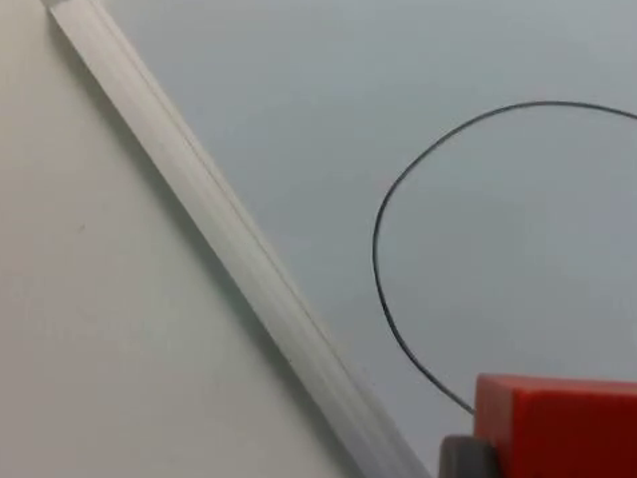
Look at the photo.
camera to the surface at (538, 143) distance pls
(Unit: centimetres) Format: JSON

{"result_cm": 28.1}

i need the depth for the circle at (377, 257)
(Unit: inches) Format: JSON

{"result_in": 10.7}

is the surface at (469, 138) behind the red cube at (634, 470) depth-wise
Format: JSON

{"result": true}

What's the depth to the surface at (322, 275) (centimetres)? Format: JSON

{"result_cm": 27.2}

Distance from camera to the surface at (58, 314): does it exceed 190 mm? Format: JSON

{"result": true}

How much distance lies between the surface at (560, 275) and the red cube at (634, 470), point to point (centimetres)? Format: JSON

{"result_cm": 16.5}

